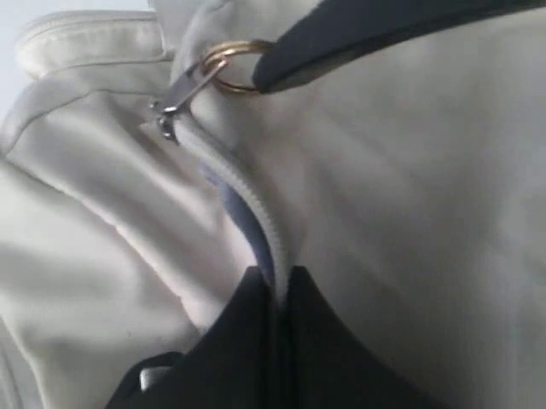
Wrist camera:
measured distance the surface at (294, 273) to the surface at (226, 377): 4.5 centimetres.
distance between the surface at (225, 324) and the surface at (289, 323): 1.5 centimetres.
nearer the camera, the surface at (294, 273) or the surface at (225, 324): The surface at (225, 324).
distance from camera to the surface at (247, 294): 9.7 centimetres.
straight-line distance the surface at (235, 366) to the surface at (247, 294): 2.8 centimetres.
